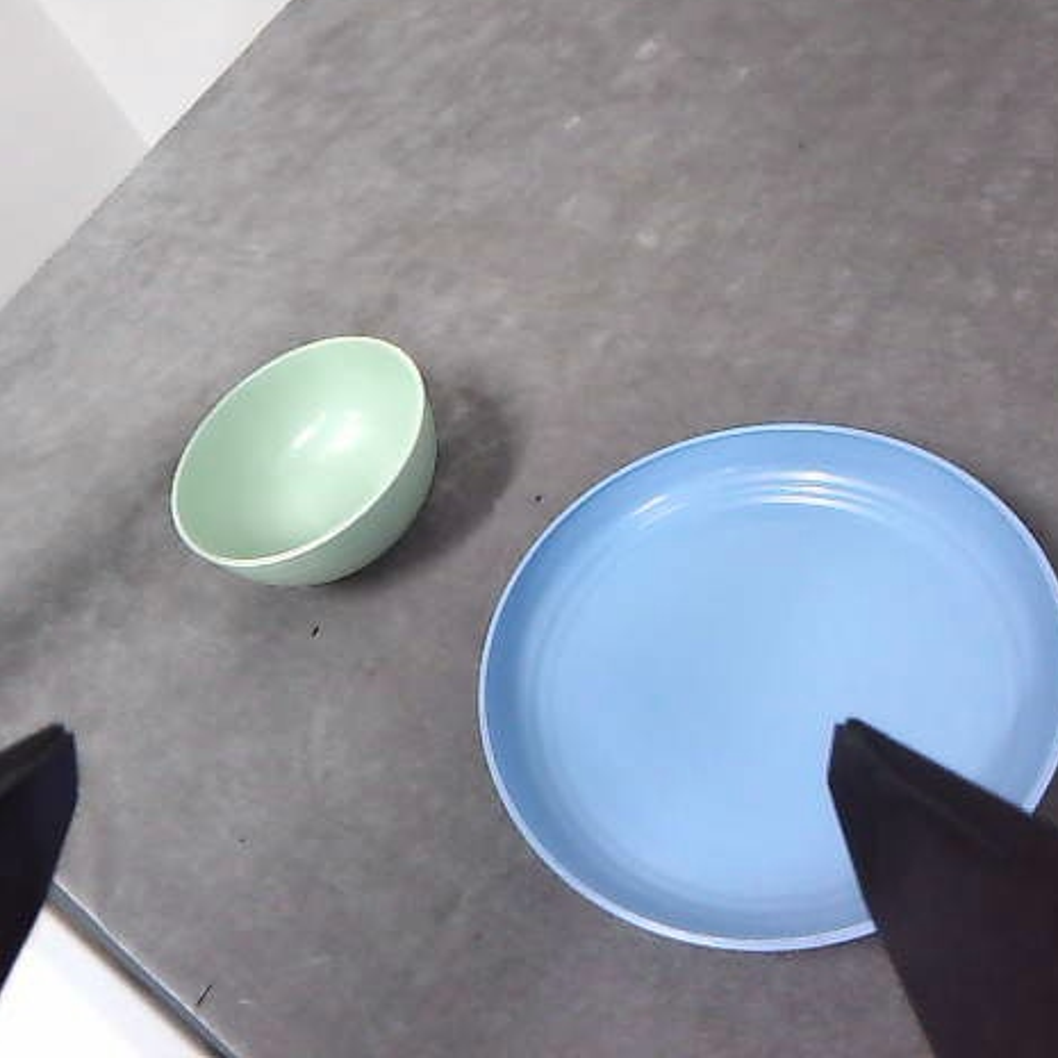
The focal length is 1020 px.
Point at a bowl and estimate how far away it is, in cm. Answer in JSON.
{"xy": [306, 472], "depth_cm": 54.2}
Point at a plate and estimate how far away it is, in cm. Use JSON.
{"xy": [761, 585], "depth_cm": 39.3}
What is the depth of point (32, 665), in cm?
54.7
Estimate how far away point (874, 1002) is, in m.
0.304
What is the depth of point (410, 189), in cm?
66.6
